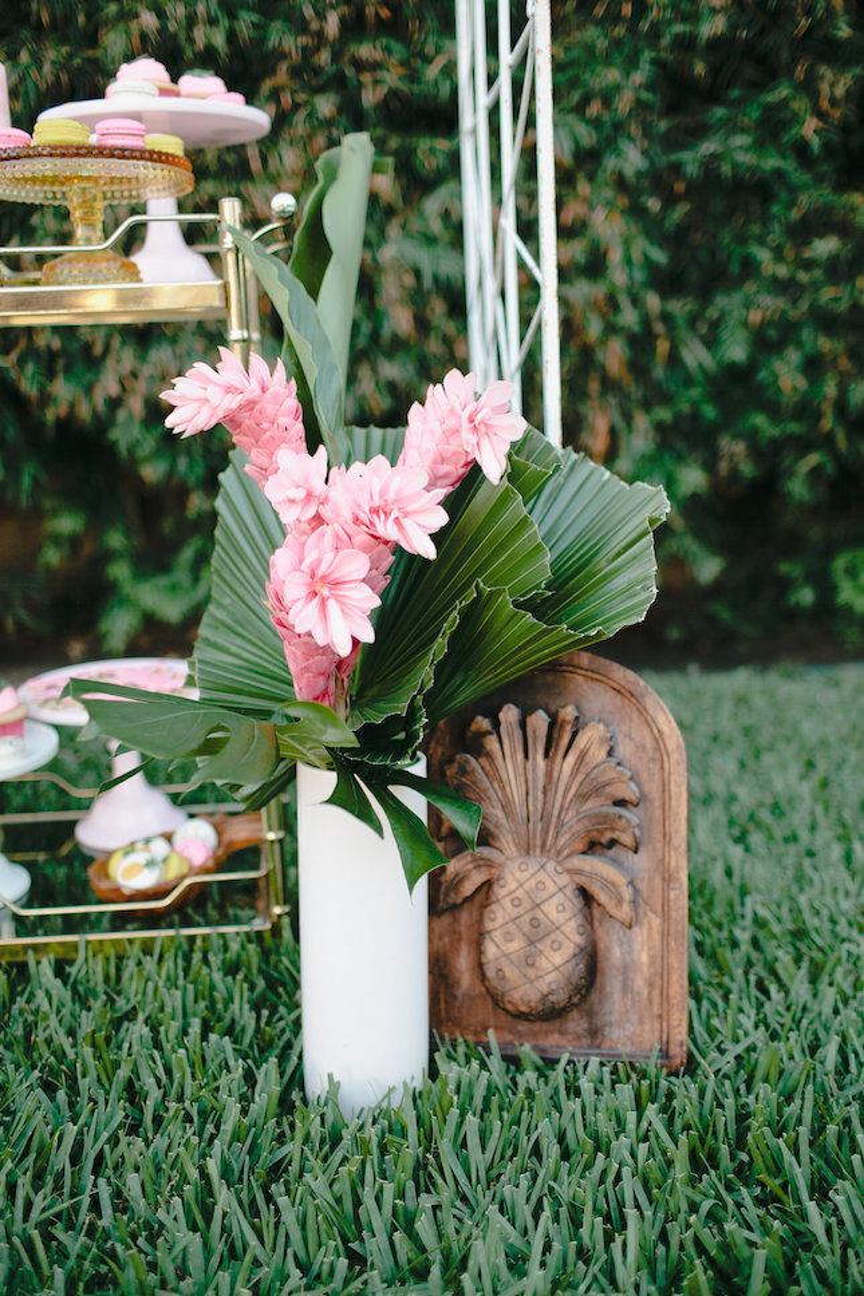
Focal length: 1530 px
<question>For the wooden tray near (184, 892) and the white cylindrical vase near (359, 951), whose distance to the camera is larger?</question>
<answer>Probably the wooden tray.</answer>
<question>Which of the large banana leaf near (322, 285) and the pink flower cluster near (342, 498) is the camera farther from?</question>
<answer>The large banana leaf, by depth.</answer>
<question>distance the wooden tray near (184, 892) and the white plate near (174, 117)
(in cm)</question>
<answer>Somewhere around 71 centimetres.</answer>
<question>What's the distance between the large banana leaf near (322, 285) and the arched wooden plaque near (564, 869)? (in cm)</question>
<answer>It comes to 51 centimetres.</answer>
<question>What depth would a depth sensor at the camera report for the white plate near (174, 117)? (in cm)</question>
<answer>Looks like 133 centimetres.</answer>
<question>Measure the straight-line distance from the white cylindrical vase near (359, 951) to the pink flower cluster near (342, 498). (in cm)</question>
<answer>35 centimetres or so.</answer>
